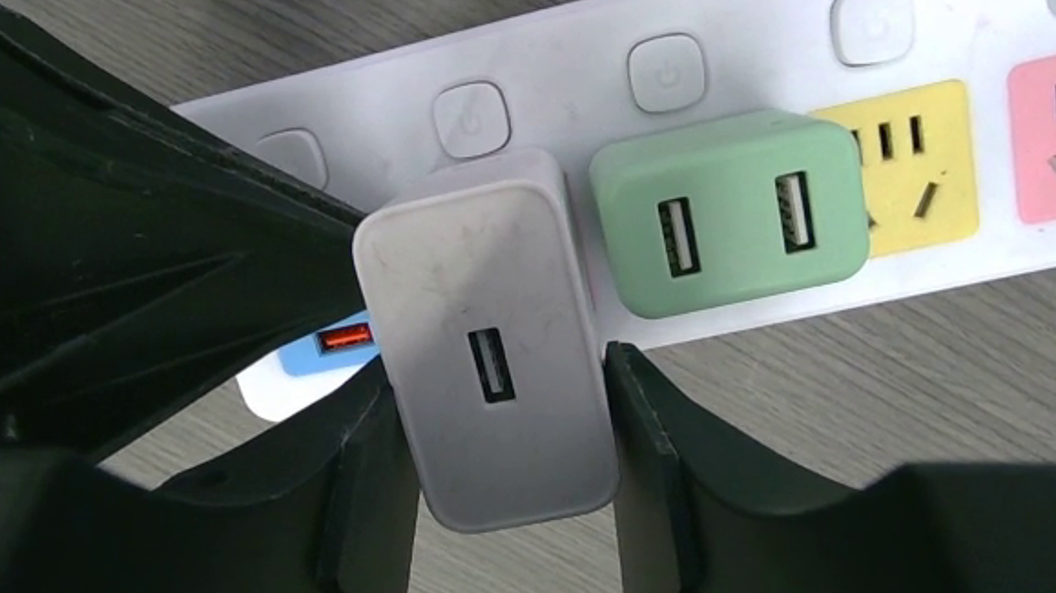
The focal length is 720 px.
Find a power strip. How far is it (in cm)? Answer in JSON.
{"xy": [947, 33], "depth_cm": 14.1}
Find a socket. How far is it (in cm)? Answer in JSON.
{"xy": [914, 134], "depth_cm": 14.9}
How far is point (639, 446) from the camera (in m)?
0.10
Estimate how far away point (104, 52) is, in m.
0.18
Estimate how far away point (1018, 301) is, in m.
0.18
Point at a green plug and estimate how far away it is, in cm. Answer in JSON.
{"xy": [735, 208], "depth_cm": 12.4}
